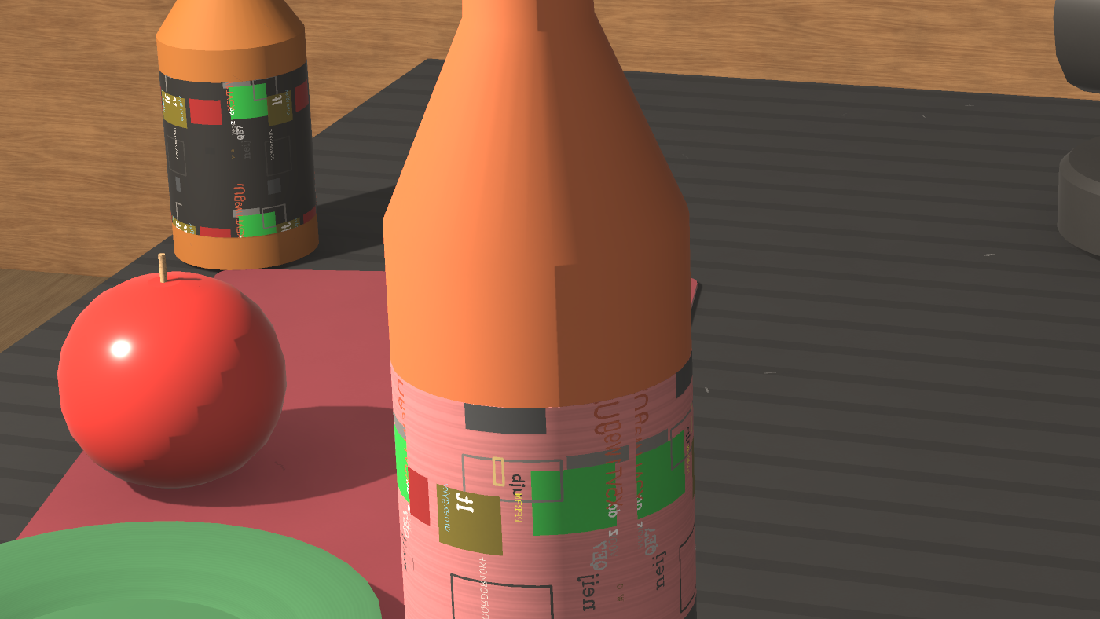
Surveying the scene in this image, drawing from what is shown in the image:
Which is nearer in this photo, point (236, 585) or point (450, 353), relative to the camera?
point (450, 353)

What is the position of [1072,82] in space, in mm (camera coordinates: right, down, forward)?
(226, -99, 1209)

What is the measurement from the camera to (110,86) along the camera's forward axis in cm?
391.8

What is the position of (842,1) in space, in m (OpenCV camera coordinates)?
(0.372, -0.391, 3.541)

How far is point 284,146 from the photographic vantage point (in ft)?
3.980

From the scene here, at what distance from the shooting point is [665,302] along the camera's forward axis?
0.676 m

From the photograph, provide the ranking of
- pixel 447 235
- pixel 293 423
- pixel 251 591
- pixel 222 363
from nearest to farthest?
pixel 447 235
pixel 251 591
pixel 222 363
pixel 293 423

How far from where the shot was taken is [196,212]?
1.220 metres

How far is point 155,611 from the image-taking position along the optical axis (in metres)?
0.901

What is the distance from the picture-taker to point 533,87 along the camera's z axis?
65.8 centimetres

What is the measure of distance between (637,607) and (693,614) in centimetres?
2.9

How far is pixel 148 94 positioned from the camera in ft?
12.808

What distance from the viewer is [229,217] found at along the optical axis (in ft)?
3.986

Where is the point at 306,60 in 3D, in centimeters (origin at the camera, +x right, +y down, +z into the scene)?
(-10.7, -10.9, 122.2)

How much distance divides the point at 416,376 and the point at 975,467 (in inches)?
14.63

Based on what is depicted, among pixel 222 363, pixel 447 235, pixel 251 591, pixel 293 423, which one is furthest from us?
pixel 293 423

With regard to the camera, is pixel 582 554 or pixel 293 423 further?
pixel 293 423

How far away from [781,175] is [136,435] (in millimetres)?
458

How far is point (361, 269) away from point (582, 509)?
0.558m

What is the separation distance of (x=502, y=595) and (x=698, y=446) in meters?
0.348

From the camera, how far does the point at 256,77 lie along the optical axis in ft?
3.924

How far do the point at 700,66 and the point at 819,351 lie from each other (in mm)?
2541
